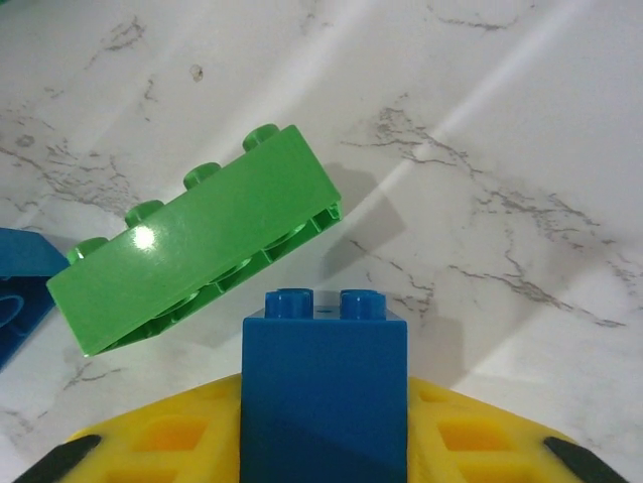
**From where the camera is, is the blue brick at (324,378) the more distant one compared to the spot at (601,203)? Yes or no?**
no

**Which sits closer to the camera, the long green brick at (196,237) or the spot at (228,100), in this frame?**
long green brick at (196,237)

**Of the spot at (619,239) and the spot at (80,254), is the latter farther from the camera? Yes or no?**
no

**Now determine: the spot at (162,198) or the spot at (390,374), which is farther from the camera?**
spot at (162,198)

**the camera and the spot at (587,305) more than 8.5 in apart? Yes or no?**
no

**How far is it from the spot at (80,254) over to the long green brick at (196,237)? Use inches. Roughly is fine.**
1

**how far between the blue brick at (324,378) and the spot at (619,239)
Use inches. Roughly is fine.**
4

